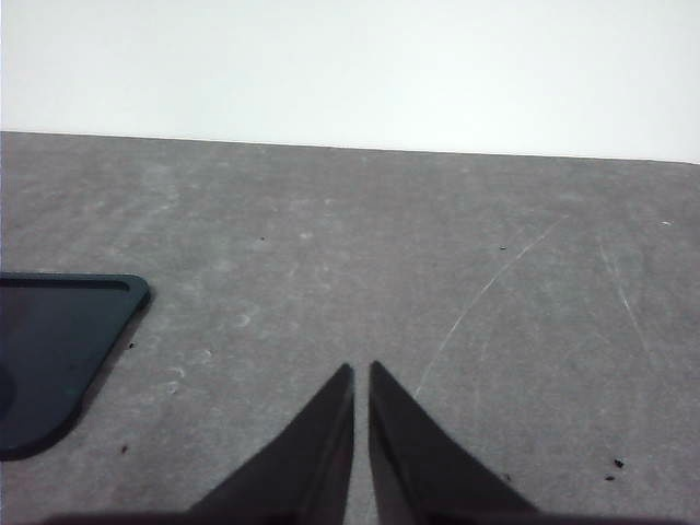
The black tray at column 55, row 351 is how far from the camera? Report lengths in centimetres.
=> 31.1 cm
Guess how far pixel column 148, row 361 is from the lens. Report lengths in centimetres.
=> 31.2 cm
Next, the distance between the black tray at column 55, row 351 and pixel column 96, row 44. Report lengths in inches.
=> 20.0 in
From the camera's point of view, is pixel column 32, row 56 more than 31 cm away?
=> yes
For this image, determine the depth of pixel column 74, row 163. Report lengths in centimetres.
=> 60.6 cm
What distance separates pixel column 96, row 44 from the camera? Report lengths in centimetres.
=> 65.2 cm
